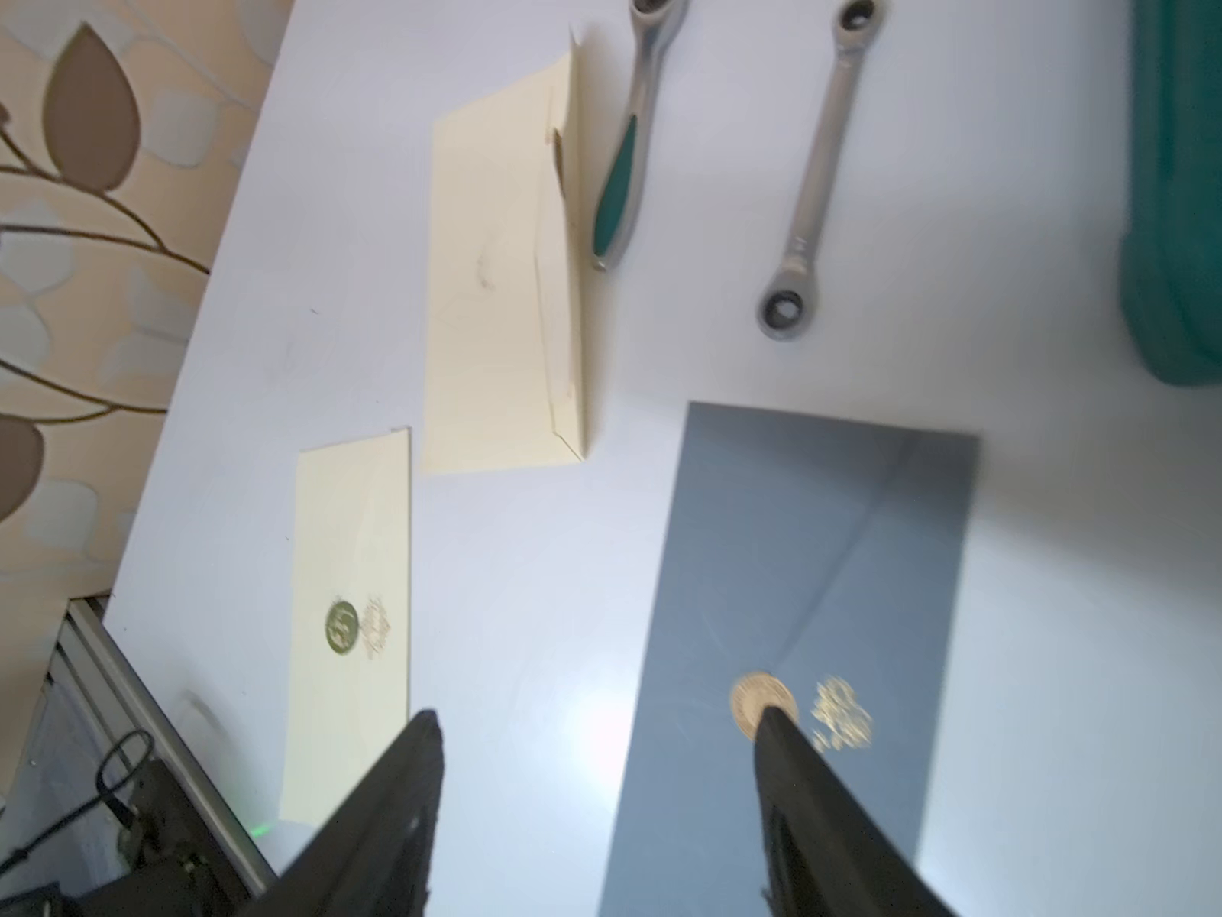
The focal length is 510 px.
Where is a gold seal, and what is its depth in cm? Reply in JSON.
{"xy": [751, 685], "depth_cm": 21.0}
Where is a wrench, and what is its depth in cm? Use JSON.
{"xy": [787, 307], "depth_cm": 22.1}
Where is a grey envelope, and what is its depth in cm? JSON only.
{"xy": [812, 555], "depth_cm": 20.5}
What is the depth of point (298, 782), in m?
0.330
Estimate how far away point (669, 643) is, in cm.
22.8
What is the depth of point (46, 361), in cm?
43.9
